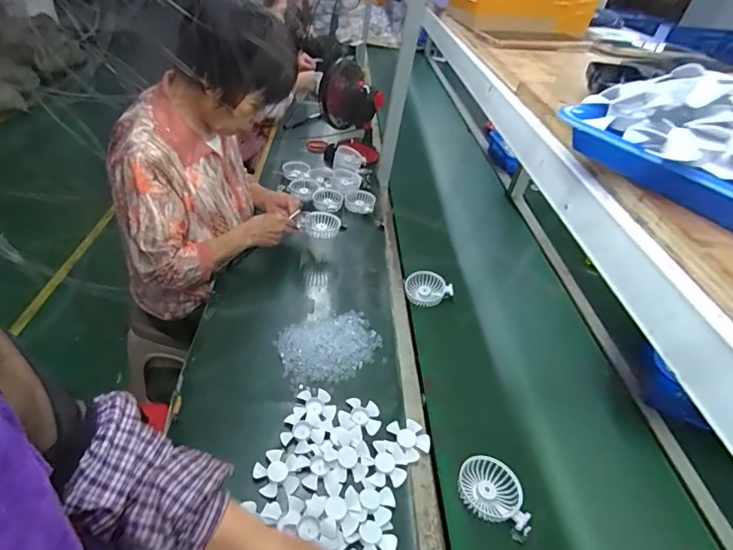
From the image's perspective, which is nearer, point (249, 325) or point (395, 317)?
point (249, 325)

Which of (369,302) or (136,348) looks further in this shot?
(136,348)

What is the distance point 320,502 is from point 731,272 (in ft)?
1.85

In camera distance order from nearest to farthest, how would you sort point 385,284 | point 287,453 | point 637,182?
point 637,182, point 287,453, point 385,284

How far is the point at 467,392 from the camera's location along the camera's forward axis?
905mm

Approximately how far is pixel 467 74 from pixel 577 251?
82.0cm

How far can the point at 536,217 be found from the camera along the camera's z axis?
61.48 inches

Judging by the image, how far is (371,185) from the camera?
1500mm

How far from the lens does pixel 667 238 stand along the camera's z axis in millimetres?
310

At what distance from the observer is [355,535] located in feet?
1.99

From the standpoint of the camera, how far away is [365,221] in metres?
1.28

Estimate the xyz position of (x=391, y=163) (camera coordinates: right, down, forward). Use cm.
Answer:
(11.7, -56.3, 217.3)

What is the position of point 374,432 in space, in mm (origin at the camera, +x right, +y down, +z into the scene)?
(10, 276, 747)

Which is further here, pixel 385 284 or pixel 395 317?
pixel 385 284

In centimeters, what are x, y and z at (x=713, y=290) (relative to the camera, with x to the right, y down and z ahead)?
(20.0, 0.9, 27.5)

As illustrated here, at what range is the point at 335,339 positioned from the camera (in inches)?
34.35

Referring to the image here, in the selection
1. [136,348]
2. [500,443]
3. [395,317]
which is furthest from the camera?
[136,348]

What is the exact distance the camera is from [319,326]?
0.90 m

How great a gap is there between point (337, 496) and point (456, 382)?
37.9cm

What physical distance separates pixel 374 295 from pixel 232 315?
1.137 feet

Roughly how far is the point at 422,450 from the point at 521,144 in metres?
0.51

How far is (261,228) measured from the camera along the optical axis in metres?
0.99

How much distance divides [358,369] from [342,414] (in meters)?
0.11
